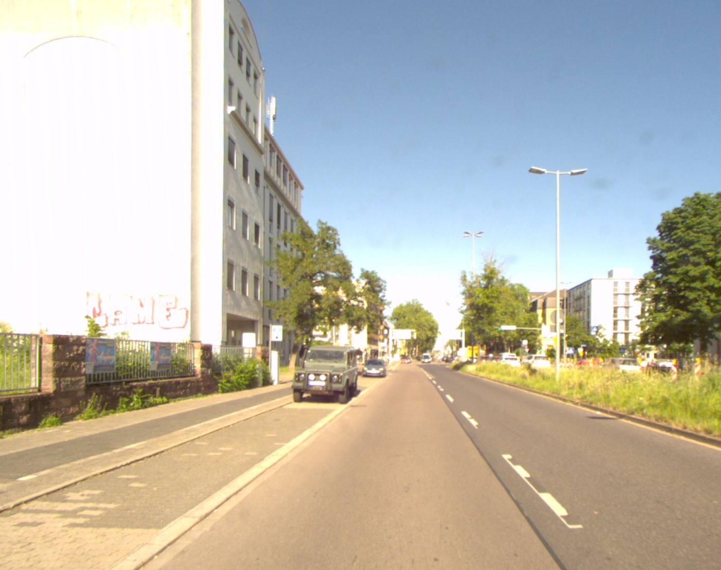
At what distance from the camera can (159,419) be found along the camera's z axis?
11696 millimetres

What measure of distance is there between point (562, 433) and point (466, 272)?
37032 millimetres

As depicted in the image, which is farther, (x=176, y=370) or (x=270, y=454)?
(x=176, y=370)

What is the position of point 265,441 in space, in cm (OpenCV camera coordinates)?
(-186, 314, 926)

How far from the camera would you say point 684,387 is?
36.1 ft

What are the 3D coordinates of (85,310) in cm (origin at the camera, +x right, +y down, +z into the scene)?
(-1442, 159, 2672)

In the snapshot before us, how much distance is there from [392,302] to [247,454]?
25.7 meters

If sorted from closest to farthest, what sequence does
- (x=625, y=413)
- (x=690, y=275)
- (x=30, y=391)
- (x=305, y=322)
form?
1. (x=625, y=413)
2. (x=30, y=391)
3. (x=305, y=322)
4. (x=690, y=275)

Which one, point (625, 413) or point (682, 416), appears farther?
point (625, 413)

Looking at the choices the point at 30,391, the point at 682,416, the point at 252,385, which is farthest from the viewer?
the point at 252,385

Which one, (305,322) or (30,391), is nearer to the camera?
(30,391)

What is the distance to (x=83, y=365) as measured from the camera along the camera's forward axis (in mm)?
11057

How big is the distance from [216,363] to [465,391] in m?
10.6

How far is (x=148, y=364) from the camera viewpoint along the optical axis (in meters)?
14.1

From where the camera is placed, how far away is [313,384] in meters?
14.9

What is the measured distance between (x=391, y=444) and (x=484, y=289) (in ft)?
113

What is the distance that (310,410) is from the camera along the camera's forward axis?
14.3 meters

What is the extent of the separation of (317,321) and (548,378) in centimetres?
1840

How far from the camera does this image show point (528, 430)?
372 inches

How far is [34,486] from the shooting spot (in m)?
5.92

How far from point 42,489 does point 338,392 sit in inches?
384

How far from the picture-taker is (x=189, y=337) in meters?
25.5

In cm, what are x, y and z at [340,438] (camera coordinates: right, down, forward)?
(-38, 322, 956)
